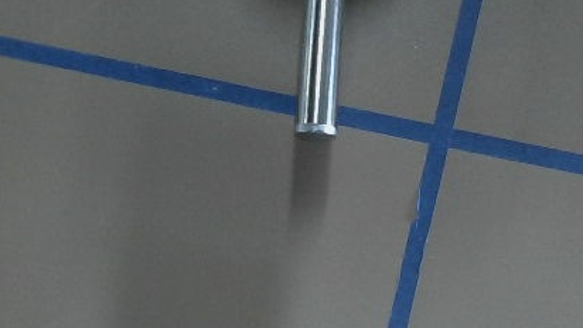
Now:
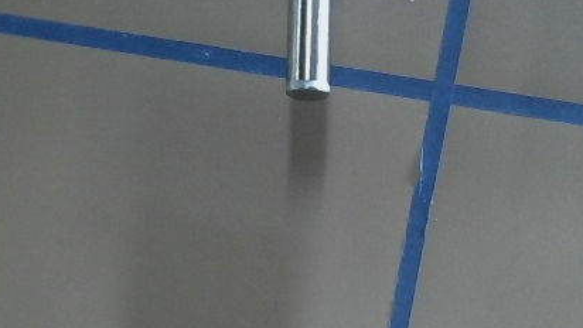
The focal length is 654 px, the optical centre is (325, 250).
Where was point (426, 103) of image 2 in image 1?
[425, 145]
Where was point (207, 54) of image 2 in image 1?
[215, 88]
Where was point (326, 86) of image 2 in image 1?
[332, 129]
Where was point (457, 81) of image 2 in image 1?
[456, 125]
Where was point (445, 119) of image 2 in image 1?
[442, 161]
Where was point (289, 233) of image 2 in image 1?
[288, 265]
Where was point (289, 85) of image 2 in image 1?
[297, 127]
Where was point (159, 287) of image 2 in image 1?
[158, 312]
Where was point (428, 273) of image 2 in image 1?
[421, 308]
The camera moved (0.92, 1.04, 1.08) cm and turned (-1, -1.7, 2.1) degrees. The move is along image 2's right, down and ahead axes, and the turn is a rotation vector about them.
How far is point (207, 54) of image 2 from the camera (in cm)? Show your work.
Match in image 1: (215, 88)
Lens distortion: small
Without the rotation = (215, 88) rotated by (1, 1.7, -2.1) degrees = (228, 80)
Shift in y = 80 - 54 = 26 px
Pixels from centre = 80 - 250 = -170 px
Depth = (focal length * move down - pixels from centre * move ahead) / shift = (654 * 1.04 - (-170) * 1.08) / 26 = (680.16 - (-183.6)) / 26 = 863.76 / 26 = 33.2 cm
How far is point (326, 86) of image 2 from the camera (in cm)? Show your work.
Match in image 1: (332, 129)
Lens distortion: small
Without the rotation = (332, 129) rotated by (1, 1.7, -2.1) degrees = (347, 117)
Shift in y = 117 - 86 = 31 px
Pixels from centre = 117 - 250 = -133 px
Depth = (focal length * move down - pixels from centre * move ahead) / shift = (654 * 1.04 - (-133) * 1.08) / 31 = (680.16 - (-143.64)) / 31 = 823.8 / 31 = 26.6 cm
